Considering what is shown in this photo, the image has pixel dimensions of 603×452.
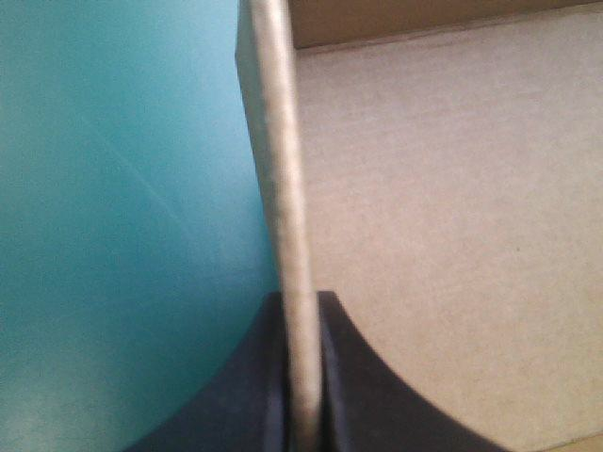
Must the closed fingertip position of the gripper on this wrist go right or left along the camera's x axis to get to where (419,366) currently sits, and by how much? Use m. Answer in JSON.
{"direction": "right", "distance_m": 0.042}

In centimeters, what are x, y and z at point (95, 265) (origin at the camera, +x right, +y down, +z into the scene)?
(-10.2, 3.2, 23.8)

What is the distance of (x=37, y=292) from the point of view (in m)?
0.233

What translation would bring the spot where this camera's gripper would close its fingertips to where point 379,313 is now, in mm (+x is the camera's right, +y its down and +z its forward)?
(27, 7, 45)

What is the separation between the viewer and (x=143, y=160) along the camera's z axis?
0.820 feet

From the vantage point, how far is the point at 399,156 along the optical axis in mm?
171

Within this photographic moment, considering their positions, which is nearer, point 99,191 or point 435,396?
point 435,396

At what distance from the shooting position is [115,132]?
0.252 metres

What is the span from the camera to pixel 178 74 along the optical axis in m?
0.261

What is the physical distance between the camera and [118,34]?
0.868 ft

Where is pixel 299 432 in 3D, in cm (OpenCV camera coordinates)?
(0.0, 4.1, 8.4)

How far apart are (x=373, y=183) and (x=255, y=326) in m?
0.088

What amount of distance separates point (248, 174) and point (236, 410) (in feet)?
0.623

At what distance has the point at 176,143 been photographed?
0.831ft

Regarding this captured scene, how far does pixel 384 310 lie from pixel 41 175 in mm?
190

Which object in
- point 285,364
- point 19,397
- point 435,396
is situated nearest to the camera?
point 285,364

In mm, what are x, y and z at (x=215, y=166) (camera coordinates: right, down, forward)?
(-45, -20, 252)

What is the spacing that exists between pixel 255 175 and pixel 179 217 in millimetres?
46

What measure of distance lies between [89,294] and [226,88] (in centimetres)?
13.0

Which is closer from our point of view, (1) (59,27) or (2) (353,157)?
(2) (353,157)

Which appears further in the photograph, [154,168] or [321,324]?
[154,168]

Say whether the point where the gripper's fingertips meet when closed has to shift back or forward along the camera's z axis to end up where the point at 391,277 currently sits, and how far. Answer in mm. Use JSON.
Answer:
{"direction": "forward", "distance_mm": 47}

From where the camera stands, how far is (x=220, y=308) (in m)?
0.237

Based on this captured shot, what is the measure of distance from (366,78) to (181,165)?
4.85 inches

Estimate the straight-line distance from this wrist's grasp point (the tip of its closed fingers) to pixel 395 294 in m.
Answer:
0.057

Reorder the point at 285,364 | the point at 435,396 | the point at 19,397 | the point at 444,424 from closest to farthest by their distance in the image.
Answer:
the point at 444,424 → the point at 285,364 → the point at 435,396 → the point at 19,397

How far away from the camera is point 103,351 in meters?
0.230
